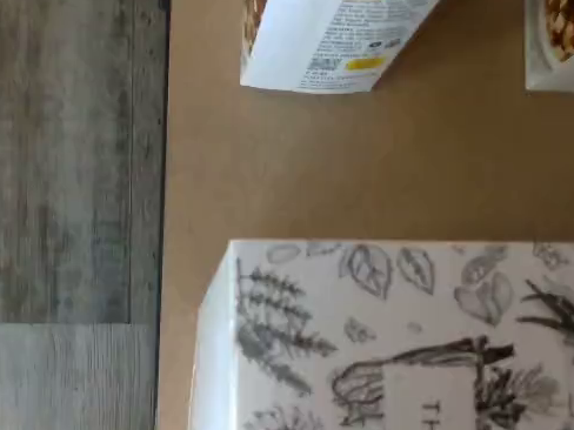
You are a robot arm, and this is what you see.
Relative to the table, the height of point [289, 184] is 0.0 cm.
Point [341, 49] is 5.0 cm above the table.
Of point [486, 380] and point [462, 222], point [486, 380] is higher.
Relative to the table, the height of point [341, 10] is 7.9 cm.
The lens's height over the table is 30.0 cm.
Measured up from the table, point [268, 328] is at 18.3 cm.
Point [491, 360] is 18.5 cm above the table.
